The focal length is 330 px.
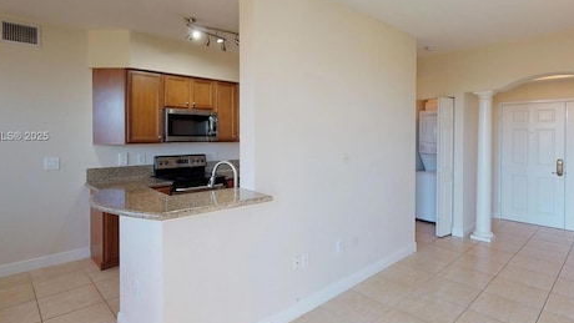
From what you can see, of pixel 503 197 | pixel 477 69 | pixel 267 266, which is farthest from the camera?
pixel 503 197

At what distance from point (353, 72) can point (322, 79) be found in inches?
18.8

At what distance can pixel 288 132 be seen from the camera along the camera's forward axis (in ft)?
8.20

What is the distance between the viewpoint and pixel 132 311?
2306mm

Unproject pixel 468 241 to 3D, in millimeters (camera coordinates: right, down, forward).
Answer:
(2404, 1045, 4485)

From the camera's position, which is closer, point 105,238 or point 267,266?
point 267,266

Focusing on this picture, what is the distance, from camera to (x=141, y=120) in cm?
375

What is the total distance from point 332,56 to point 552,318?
8.78ft

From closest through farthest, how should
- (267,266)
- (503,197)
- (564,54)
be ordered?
1. (267,266)
2. (564,54)
3. (503,197)

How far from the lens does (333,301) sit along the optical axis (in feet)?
9.57

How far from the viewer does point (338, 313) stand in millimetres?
2723

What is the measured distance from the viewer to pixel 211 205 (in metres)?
1.94

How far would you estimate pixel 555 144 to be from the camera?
496cm

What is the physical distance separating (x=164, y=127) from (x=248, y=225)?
214cm

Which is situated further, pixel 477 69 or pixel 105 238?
pixel 477 69

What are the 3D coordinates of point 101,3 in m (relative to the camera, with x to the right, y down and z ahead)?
(-1.64, -1.41, 2.85)

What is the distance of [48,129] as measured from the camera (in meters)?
3.50

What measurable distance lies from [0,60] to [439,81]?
17.0 feet

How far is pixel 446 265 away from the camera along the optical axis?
3677 millimetres

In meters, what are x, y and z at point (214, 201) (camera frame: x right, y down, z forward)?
(-0.44, 0.23, 2.02)

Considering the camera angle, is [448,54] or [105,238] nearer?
[105,238]

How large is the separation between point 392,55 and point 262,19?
6.06 ft

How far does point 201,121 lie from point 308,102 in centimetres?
206
